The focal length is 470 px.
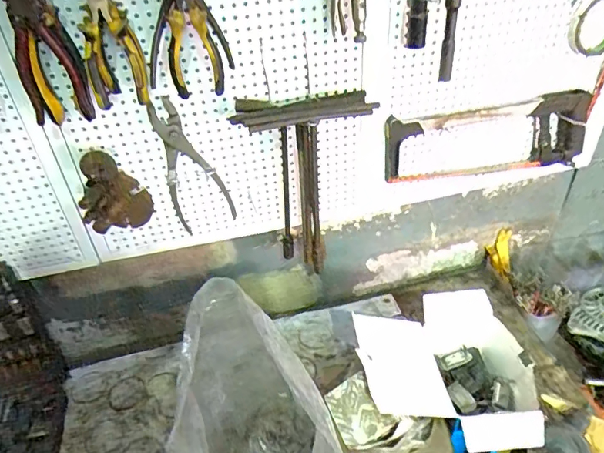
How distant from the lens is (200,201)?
0.792 m

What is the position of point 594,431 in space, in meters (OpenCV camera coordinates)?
(0.432, 0.302, 0.691)

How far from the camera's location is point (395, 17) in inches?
27.58

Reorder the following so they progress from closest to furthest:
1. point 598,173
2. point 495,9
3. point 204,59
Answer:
point 204,59 < point 495,9 < point 598,173

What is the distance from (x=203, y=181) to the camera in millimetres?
782

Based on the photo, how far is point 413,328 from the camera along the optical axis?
80.9 cm

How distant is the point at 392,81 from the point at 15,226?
0.653m

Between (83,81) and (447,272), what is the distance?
0.882m

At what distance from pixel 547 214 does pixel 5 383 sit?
3.975 ft

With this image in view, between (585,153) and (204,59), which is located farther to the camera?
(585,153)

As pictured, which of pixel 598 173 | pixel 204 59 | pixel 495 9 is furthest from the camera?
pixel 598 173

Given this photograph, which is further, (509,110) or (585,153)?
(585,153)

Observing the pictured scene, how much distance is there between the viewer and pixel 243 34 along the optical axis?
645mm

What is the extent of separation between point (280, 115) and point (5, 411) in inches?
29.07

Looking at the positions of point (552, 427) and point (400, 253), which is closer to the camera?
point (552, 427)

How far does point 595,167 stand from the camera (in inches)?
41.26

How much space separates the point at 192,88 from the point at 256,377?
0.457 m

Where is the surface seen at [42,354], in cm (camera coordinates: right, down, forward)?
(-48.6, 24.1, 87.8)

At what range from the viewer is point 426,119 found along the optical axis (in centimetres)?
80.8

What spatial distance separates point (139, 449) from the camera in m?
0.820

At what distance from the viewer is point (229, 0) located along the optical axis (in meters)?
0.634

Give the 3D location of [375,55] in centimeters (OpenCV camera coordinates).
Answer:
(11.4, -26.5, 72.4)

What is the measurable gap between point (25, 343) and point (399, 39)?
0.835 meters
